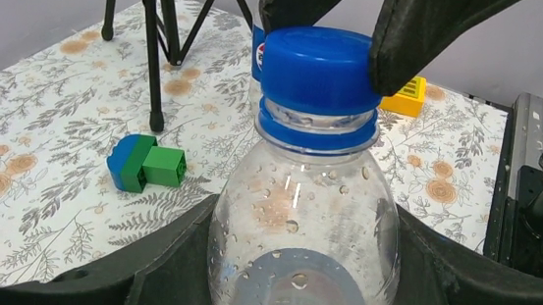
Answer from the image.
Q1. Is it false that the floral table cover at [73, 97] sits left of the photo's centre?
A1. No

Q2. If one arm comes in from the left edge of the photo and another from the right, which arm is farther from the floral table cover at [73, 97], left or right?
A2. Right

